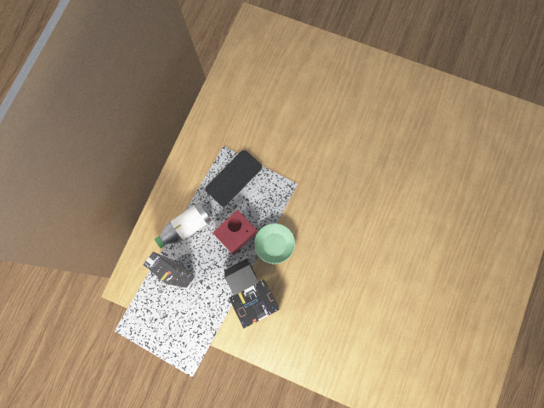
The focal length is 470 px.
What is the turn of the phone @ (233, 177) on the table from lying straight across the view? 47°
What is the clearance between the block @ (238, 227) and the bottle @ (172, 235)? 2.9 cm
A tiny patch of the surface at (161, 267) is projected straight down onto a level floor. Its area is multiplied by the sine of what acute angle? 89°
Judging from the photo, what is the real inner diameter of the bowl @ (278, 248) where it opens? 9.9 cm
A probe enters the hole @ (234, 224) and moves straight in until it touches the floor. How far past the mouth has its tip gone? 2.5 cm
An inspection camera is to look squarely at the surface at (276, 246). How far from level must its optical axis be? 90°
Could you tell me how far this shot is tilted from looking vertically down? 13°
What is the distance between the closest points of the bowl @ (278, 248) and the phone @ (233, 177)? 11.6 cm
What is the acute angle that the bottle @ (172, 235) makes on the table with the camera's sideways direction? 35°
